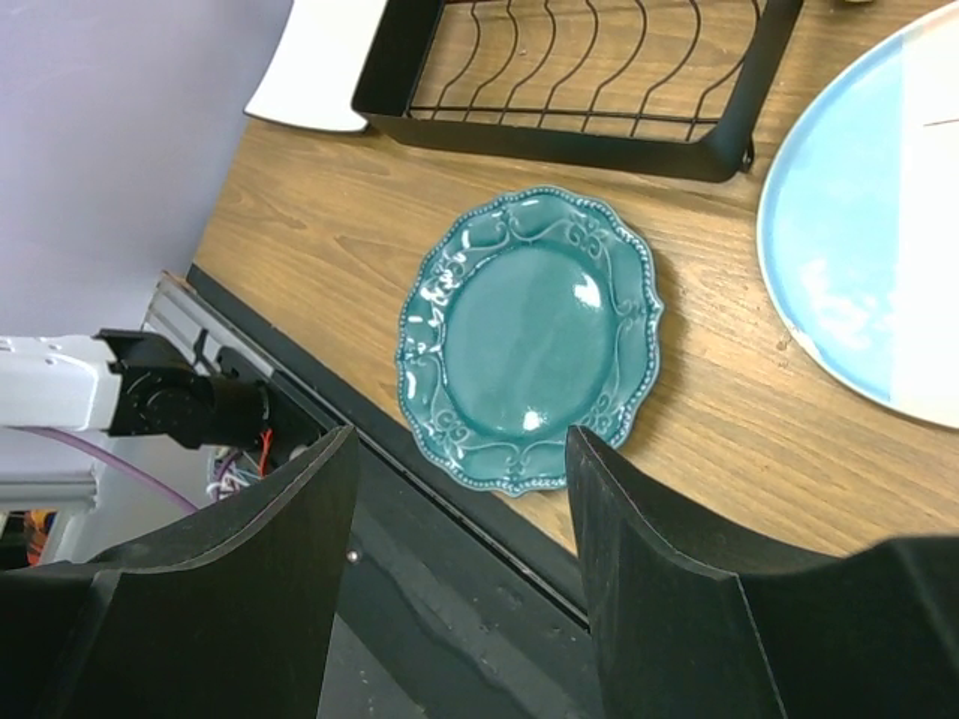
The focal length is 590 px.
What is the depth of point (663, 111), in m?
0.357
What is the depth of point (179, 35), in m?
0.620
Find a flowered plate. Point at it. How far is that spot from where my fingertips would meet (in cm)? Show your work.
Where the fingertips would meet: pixel (459, 440), depth ≈ 14.9 cm
Flowered plate: pixel (531, 315), depth ≈ 39.9 cm
Ahead = object depth - fingertip depth = 39.9 - 14.9 = 25.0 cm
Right of the fingertips ≈ 3.8 cm
Down from the fingertips ≈ -5.2 cm
Total distance = √(ahead² + right² + down²) = √(25.0² + 3.8² + (-5.2)²) = 25.8 cm
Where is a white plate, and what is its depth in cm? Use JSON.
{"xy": [307, 86], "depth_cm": 58.3}
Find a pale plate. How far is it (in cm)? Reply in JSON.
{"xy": [860, 205], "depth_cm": 29.5}
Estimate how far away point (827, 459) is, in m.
0.292
